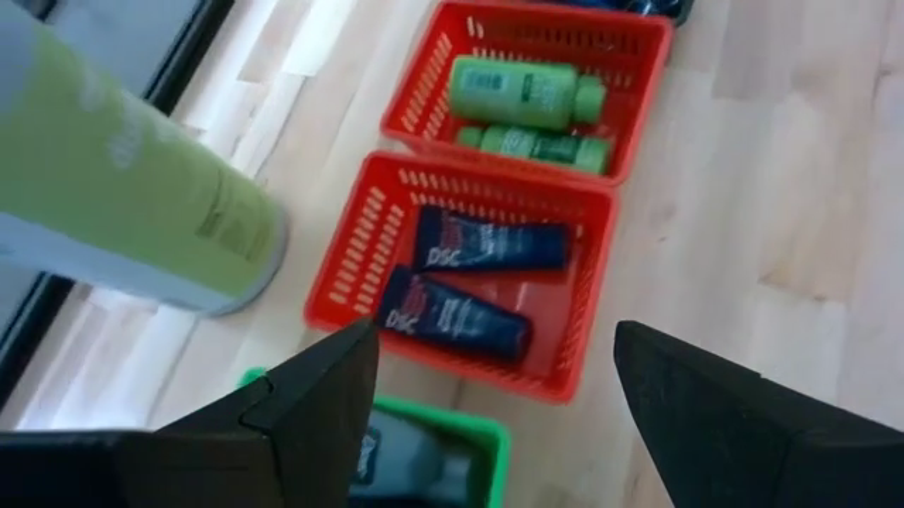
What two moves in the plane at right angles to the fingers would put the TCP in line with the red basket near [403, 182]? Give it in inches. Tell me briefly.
About 1.7 in to the left and 0.0 in up.
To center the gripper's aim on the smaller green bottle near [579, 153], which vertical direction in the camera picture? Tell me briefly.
Nudge it up.
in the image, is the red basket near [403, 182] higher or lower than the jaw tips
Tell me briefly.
In the image, the red basket near [403, 182] appears higher than the jaw tips.
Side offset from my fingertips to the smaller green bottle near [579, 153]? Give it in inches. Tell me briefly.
2.6 in to the right, roughly.
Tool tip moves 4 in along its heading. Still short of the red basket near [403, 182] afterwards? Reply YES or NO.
YES
